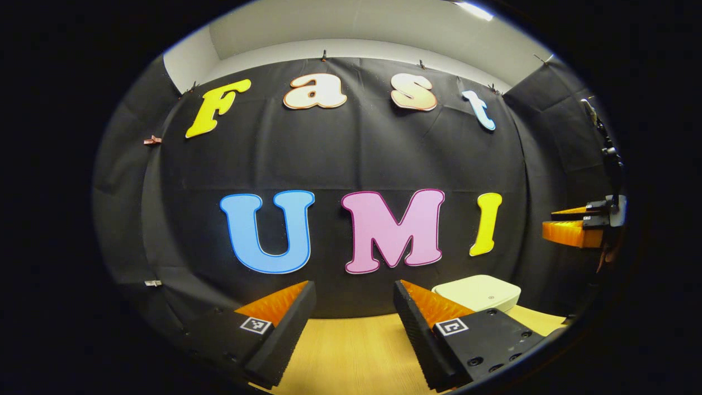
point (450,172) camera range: 56.3 centimetres
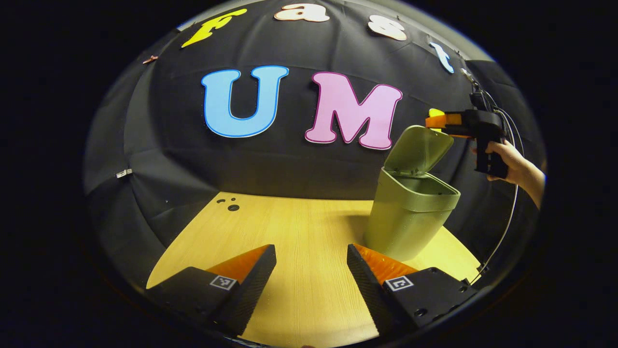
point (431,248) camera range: 39.0 centimetres
